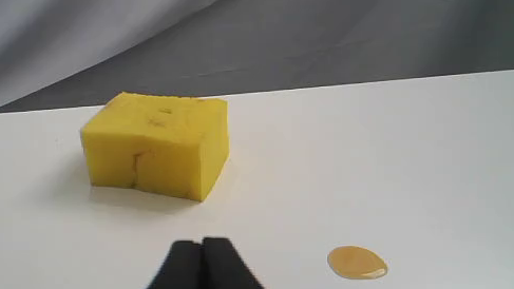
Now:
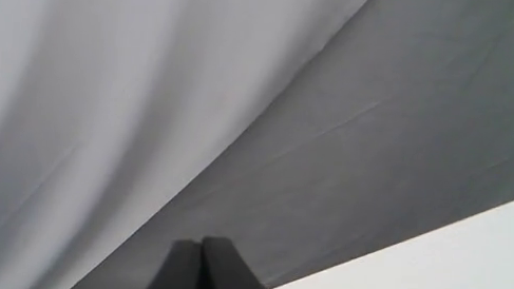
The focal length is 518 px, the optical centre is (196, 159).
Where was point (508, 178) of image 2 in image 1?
hidden
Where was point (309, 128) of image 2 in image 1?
[180, 69]
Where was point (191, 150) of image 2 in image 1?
[82, 50]
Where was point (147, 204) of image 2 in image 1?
[28, 84]
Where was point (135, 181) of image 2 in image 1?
[25, 60]
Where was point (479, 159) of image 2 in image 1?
hidden
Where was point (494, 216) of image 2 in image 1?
[274, 95]
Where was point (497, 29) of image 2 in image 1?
[328, 42]
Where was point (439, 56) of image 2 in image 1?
[285, 48]
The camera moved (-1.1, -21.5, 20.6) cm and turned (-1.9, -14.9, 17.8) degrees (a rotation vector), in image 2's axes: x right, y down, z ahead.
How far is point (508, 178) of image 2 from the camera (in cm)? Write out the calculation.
Same point in image 1: hidden, so can't triangulate
Estimated depth ~ 101.5 cm
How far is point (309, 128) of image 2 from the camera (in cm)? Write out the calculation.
Same point in image 1: (180, 69)
Lens distortion: small
Corrected for the turn = (180, 69) rotated by (1.9, 14.9, -17.8) degrees = (284, 38)
Shift in y = 38 - 128 = -90 px
Pixels from centre = 38 - 159 = -121 px
Depth = (focal length * move down - pixels from centre * move ahead) / shift = (518 * (-21.5) - (-121) * 20.6) / (-90) = (-11137 - (-2492.6)) / (-90) = -8644.4 / (-90) = 96.0 cm
